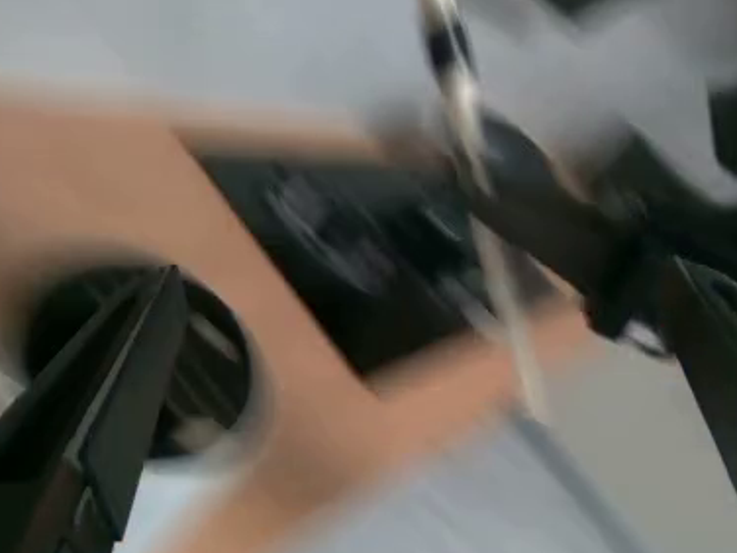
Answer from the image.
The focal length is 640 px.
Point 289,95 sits 110.2 cm from the camera.
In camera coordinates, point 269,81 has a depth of 104.6 cm.
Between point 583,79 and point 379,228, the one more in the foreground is point 379,228.
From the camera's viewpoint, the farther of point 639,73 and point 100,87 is point 639,73.
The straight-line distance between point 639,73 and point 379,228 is 124.4 cm.
